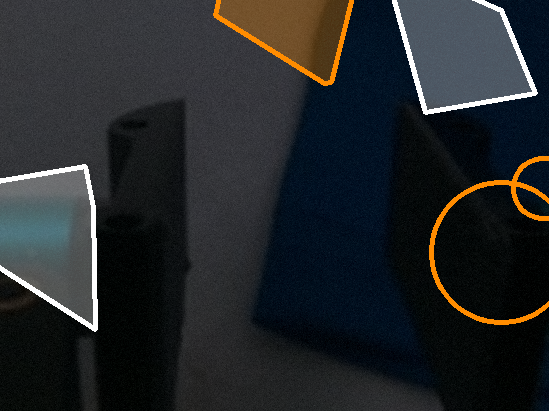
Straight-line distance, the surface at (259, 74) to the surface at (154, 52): 2.0 centimeters.
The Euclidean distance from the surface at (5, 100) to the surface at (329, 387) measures 6.9 centimeters.
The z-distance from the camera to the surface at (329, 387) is 12.3 centimeters.
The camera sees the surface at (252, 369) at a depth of 12.1 centimeters.
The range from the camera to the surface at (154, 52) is 13.9 centimeters.
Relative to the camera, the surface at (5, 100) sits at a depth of 12.7 centimeters.
